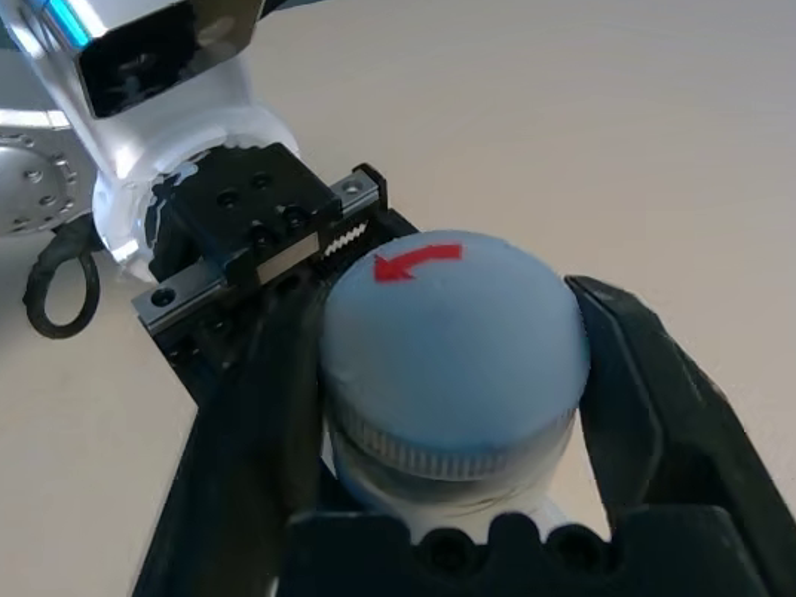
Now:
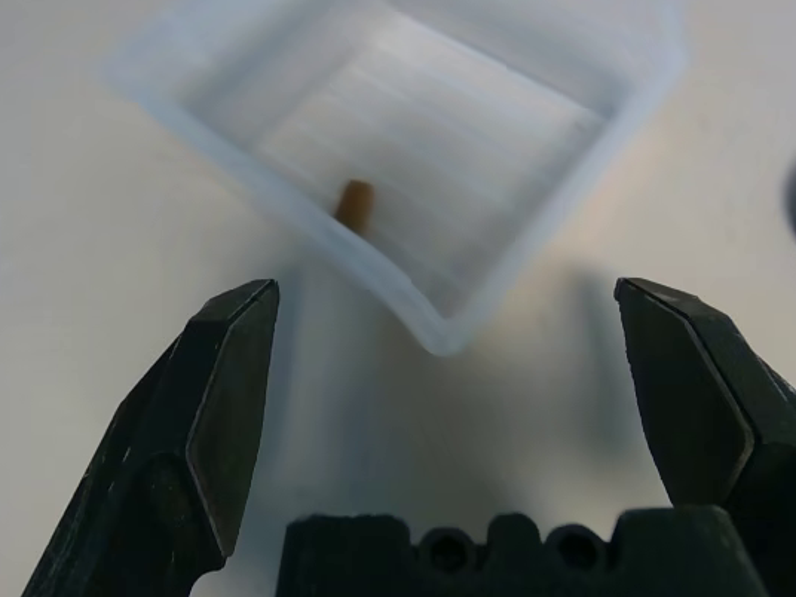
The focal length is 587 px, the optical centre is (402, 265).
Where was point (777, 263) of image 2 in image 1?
out of view
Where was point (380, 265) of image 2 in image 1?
out of view
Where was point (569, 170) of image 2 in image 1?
out of view
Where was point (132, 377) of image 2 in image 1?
out of view
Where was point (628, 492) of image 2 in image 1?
out of view
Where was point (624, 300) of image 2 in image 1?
on the gripper
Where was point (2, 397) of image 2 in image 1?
out of view
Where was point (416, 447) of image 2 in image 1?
out of view
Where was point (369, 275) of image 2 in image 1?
out of view
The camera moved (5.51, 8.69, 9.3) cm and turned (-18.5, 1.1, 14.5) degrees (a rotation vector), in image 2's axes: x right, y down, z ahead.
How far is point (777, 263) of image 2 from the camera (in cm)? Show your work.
Match in image 1: out of view, so can't triangulate
Depth by eye ≈ 15.4 cm
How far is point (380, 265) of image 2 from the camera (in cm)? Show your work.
Match in image 1: out of view, so can't triangulate
Depth by eye ≈ 16.5 cm
